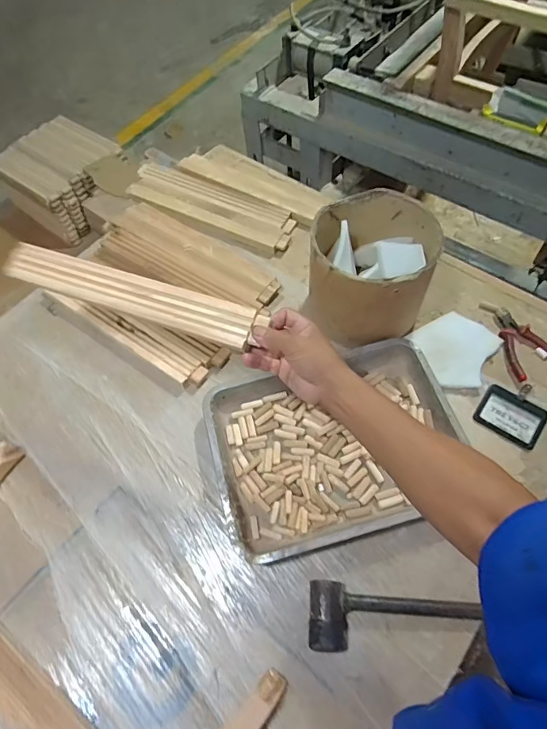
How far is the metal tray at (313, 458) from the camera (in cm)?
73.2
